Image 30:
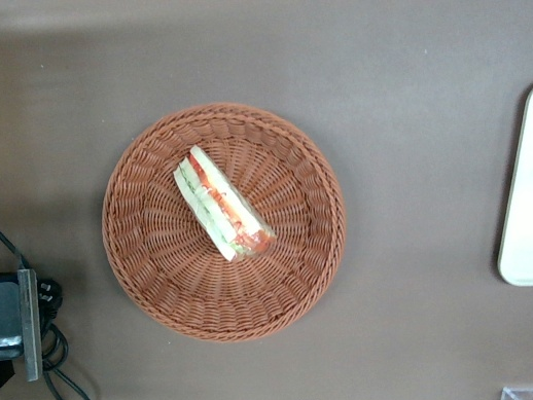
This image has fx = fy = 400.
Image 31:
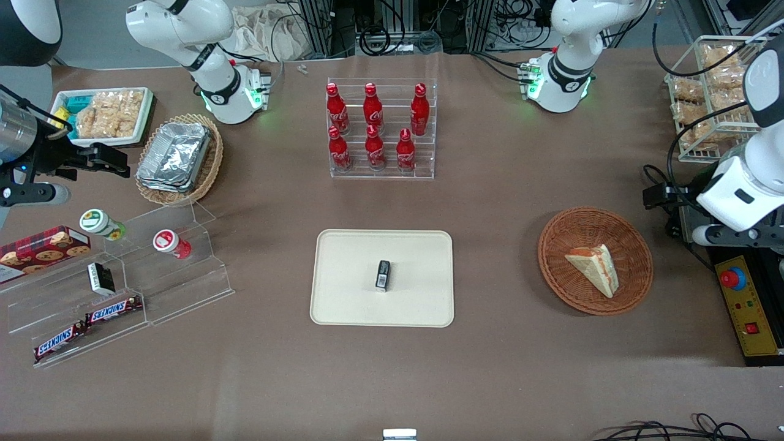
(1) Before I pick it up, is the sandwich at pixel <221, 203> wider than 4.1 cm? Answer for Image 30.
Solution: Yes.
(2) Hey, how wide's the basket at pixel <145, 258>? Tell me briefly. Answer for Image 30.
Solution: Roughly 29.3 cm.
